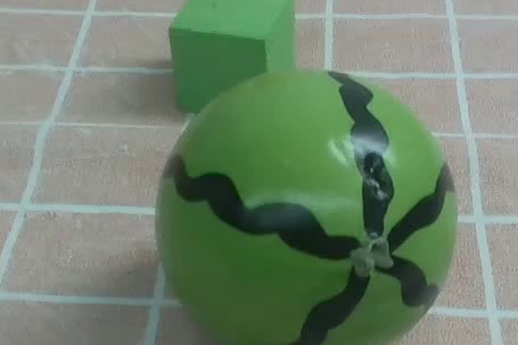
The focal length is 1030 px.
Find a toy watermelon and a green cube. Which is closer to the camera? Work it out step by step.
Toy watermelon: pixel (305, 206), depth ≈ 22.4 cm
Green cube: pixel (233, 26), depth ≈ 33.7 cm
Depths: 22.4 < 33.7
Answer: toy watermelon
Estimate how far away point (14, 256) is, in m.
0.309
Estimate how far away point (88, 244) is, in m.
0.312
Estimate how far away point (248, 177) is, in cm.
22.8
